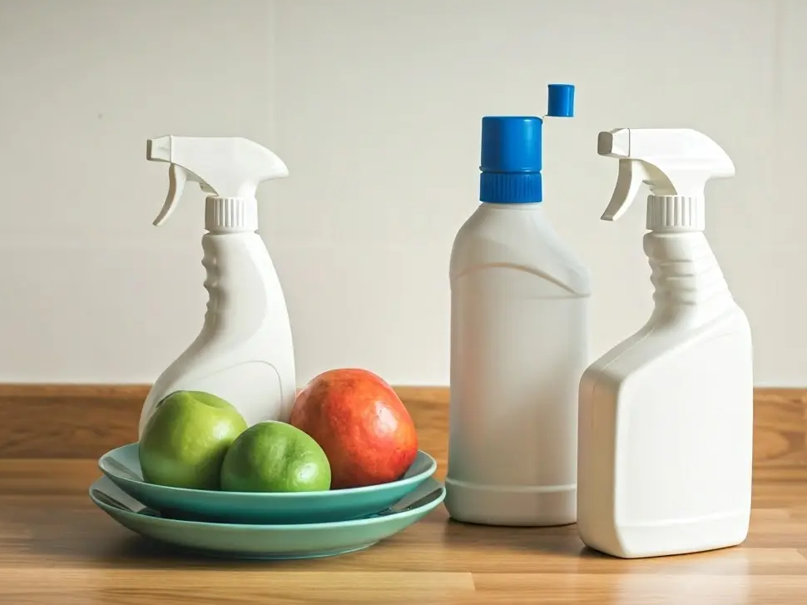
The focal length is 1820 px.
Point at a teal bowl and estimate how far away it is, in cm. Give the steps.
Pixel: (261, 503)
Endpoints: (101, 471), (424, 481)
Size in the image = √((424 - 101)² + (481 - 471)²) = 323 px
True size ≈ 20.2 cm
Depth = focal length · true size / size in the image = 1820 · 20.2 / 323 = 113.8 cm
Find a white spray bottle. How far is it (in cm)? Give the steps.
Pixel: (670, 372)
Endpoints: (664, 554), (676, 129)
Size in the image = √((676 - 664)² + (554 - 129)²) = 425 px
True size ≈ 27.5 cm
Depth = focal length · true size / size in the image = 1820 · 27.5 / 425 = 117.8 cm
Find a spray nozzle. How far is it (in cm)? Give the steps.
Pixel: (213, 167)
Endpoints: (148, 159), (288, 168)
Size in the image = √((288 - 148)² + (168 - 159)²) = 140 px
True size ≈ 9.6 cm
Depth = focal length · true size / size in the image = 1820 · 9.6 / 140 = 124.8 cm
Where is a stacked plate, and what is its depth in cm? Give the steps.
Pixel: (265, 513)
Endpoints: (90, 497), (425, 516)
Size in the image = √((425 - 90)² + (516 - 497)²) = 336 px
True size ≈ 21.0 cm
Depth = focal length · true size / size in the image = 1820 · 21.0 / 336 = 113.8 cm
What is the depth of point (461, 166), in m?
1.45
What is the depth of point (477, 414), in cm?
123.5
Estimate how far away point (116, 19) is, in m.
1.44
